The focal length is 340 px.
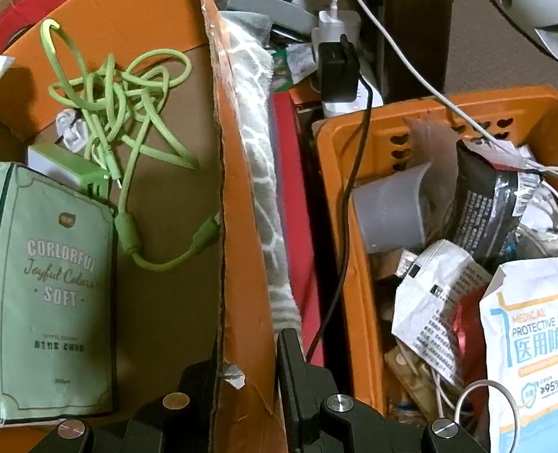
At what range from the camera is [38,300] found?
12.3cm

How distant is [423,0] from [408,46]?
59 millimetres

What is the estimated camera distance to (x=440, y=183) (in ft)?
0.773

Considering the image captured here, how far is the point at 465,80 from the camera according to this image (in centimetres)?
36.3

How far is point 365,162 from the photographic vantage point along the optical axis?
0.288 meters

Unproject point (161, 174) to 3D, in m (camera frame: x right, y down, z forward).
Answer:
(-0.072, -0.033, 0.201)

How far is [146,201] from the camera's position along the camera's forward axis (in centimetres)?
19.8

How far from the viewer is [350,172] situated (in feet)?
0.857

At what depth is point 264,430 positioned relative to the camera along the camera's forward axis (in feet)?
0.294

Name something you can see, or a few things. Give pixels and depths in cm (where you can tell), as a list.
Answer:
- white mask packet (546, 356)
- green tissue pack (27, 289): 11.9 cm
- open orange cardboard box (161, 300): 17.3 cm
- tangled green cable (110, 100)

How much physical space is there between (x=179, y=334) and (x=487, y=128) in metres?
0.285

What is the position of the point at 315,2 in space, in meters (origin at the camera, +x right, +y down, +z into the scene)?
(0.067, -0.371, 0.480)

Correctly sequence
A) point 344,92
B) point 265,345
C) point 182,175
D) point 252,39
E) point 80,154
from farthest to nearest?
point 344,92, point 252,39, point 80,154, point 182,175, point 265,345

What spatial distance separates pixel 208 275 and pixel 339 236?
0.333ft

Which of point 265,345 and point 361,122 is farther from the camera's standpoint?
point 361,122

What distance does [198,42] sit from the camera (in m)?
0.234

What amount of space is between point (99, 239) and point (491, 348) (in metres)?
0.232

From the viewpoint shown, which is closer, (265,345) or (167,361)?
(265,345)
